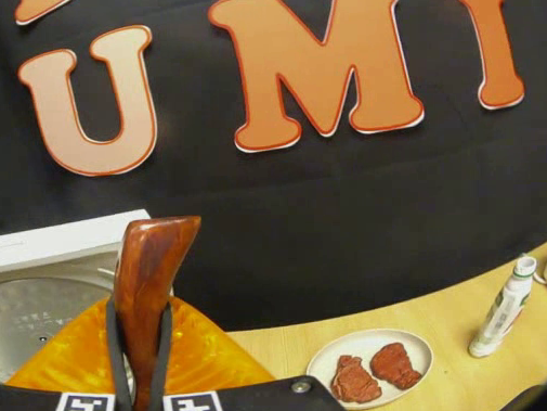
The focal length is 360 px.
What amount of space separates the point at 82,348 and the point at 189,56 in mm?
585

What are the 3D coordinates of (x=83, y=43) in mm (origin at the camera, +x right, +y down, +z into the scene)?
(-353, -358, 529)

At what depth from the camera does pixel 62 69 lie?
54.4 cm

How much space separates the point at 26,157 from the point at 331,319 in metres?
0.770

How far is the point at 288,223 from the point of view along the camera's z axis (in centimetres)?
66.0

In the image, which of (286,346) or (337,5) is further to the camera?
(286,346)

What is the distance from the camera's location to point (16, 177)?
63.1cm

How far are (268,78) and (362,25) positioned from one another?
0.707 ft

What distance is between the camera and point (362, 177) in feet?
2.070

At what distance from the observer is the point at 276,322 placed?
29.19 inches

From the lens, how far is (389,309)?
66.2 centimetres

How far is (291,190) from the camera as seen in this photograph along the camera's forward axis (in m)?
0.637

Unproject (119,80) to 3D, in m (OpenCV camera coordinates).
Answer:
(-0.278, -0.264, 0.557)

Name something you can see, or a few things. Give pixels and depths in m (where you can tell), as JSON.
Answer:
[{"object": "white plate", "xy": [327, 359], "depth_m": 0.539}, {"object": "open lid", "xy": [13, 294]}, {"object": "small bottle", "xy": [503, 305]}]

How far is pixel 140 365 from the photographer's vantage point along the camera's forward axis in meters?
0.107

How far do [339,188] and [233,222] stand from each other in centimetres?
21.2

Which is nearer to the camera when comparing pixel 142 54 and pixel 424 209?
pixel 142 54
